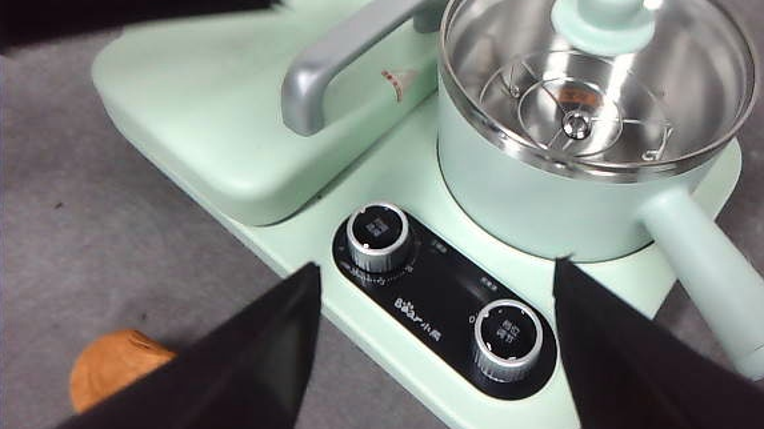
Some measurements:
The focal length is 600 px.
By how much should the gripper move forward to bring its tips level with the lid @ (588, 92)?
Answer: approximately 25.3 cm
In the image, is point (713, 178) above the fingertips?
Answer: yes
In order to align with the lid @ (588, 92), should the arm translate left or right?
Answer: right
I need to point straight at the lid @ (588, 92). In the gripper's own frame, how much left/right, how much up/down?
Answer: right 9.5 cm and down 3.7 cm
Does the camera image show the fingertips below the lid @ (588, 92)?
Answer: yes
